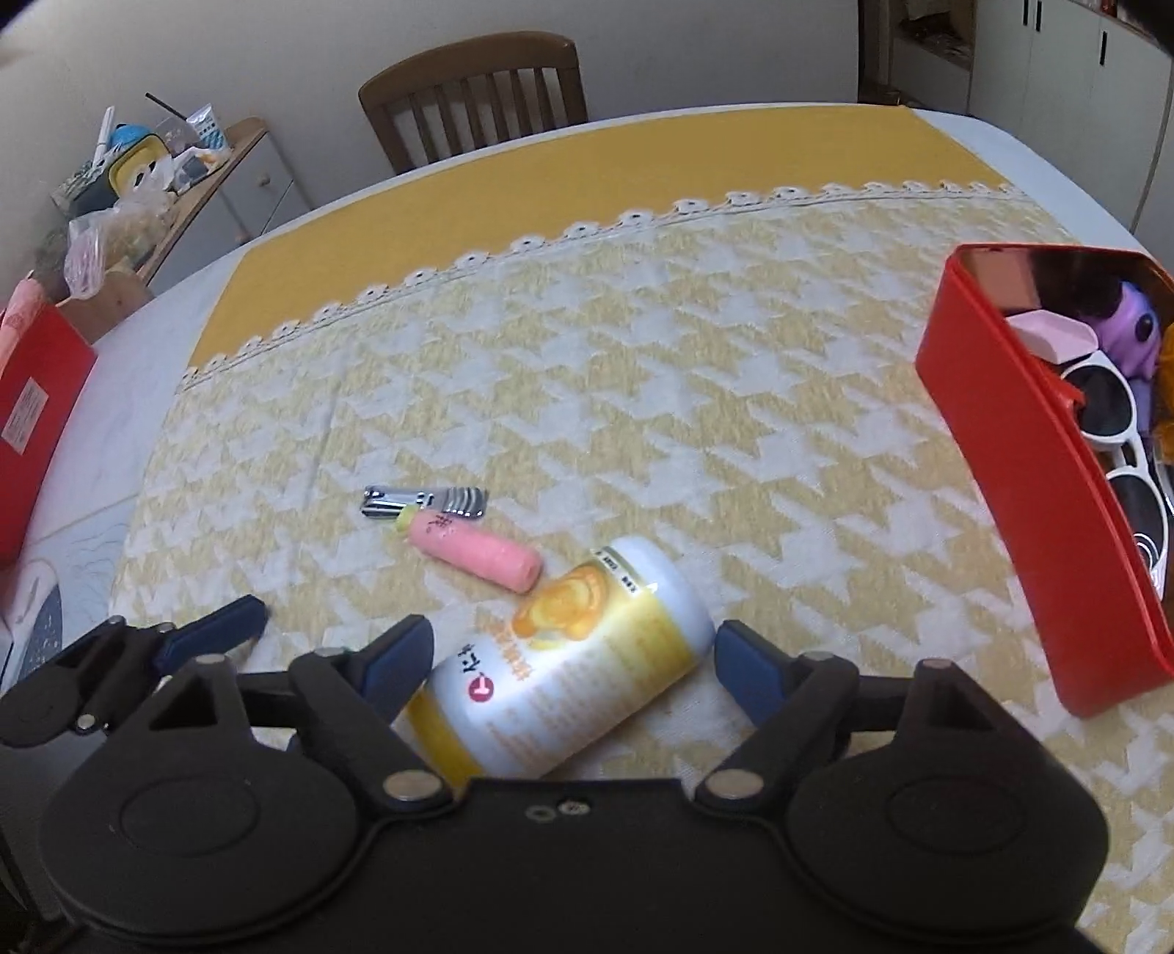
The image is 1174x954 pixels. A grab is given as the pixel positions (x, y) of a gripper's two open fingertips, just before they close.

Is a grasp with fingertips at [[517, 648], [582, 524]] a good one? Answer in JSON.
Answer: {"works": false, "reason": "slips"}

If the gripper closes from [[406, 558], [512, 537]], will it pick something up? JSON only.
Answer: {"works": false, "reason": "finger_hits_object"}

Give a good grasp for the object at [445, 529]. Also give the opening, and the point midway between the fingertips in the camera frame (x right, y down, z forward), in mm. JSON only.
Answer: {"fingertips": [[445, 594], [491, 512]], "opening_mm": 38, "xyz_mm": [-42, 20, 209]}

